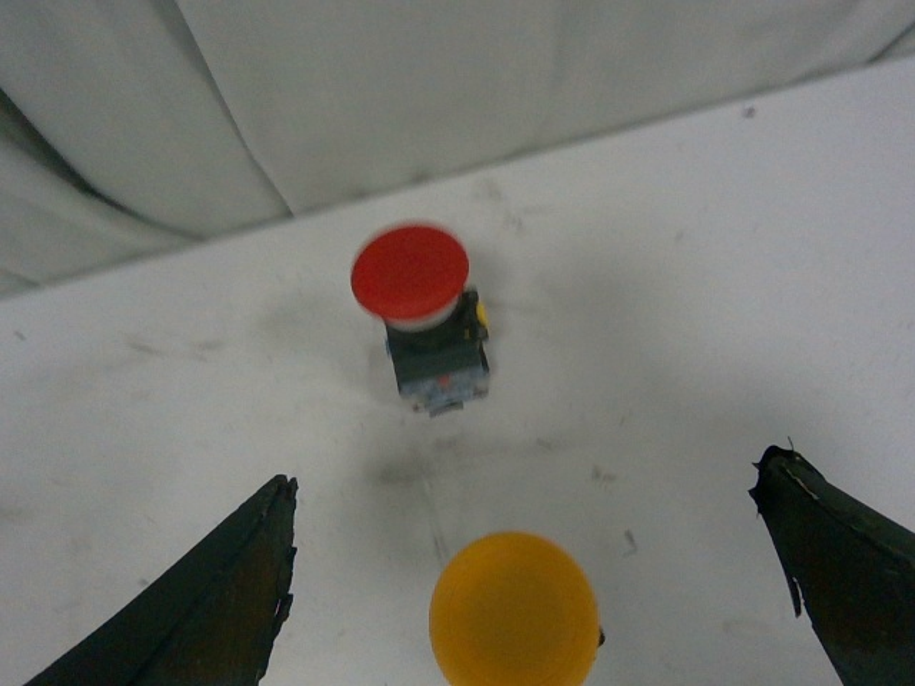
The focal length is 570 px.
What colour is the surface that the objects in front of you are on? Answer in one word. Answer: White
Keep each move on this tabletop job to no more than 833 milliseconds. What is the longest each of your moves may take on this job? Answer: 833 milliseconds
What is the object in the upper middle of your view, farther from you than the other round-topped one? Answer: It is a push-button switch with a round red cap.
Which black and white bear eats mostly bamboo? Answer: The giant panda
Checking alignment with the red-capped switch seen at (416, 286): does the arm go left or right? Answer: left
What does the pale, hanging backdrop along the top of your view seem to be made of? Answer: It seems to be made of fabric.
